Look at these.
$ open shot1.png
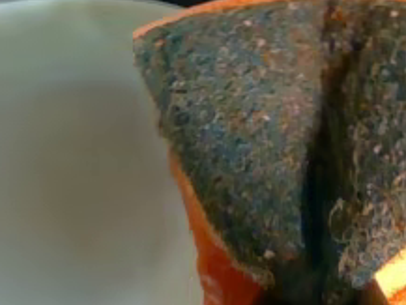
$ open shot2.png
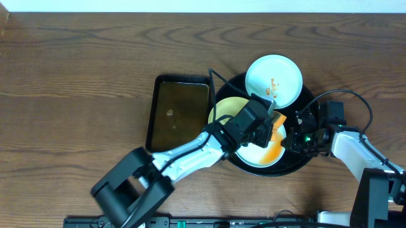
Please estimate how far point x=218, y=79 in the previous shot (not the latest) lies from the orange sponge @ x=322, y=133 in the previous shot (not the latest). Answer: 16 mm
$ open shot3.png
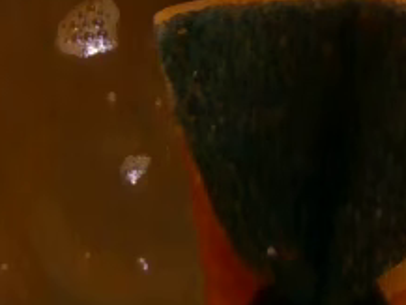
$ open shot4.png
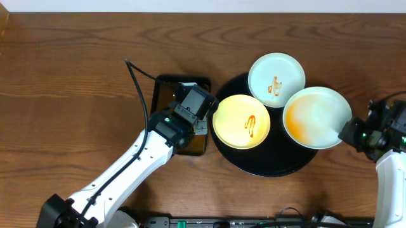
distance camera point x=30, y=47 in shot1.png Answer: 164 mm
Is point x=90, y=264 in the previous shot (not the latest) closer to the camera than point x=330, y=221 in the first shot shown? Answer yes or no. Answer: No
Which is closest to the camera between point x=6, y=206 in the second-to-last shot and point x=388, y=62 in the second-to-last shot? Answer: Point x=388, y=62 in the second-to-last shot
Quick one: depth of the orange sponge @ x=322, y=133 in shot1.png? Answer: 81 mm
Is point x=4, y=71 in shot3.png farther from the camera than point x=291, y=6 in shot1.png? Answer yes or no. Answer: Yes
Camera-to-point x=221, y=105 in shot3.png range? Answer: 83 mm
